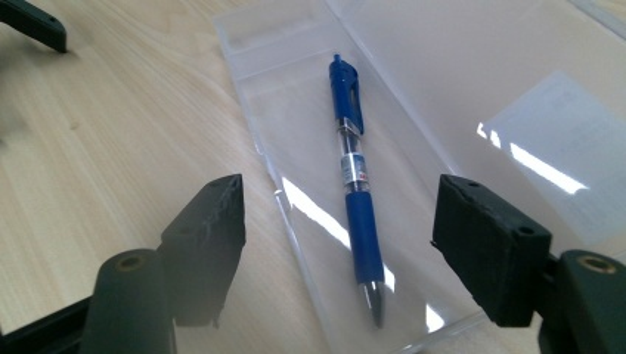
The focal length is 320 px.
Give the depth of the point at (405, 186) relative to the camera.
Roughly 154 mm.
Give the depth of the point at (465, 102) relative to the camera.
Roughly 176 mm.
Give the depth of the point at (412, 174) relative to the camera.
Roughly 156 mm.
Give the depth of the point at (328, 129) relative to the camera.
Roughly 175 mm.
